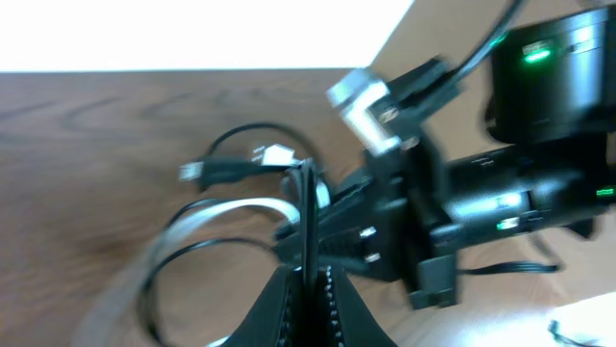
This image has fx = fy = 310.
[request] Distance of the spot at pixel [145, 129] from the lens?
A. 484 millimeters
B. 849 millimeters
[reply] A
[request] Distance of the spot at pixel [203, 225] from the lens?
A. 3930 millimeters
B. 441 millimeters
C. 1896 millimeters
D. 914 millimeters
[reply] B
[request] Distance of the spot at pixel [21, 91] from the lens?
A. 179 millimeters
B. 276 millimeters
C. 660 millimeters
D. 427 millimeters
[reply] D
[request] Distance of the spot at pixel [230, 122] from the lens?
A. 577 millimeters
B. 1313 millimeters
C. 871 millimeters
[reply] A
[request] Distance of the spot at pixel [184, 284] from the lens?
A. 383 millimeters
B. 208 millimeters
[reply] A
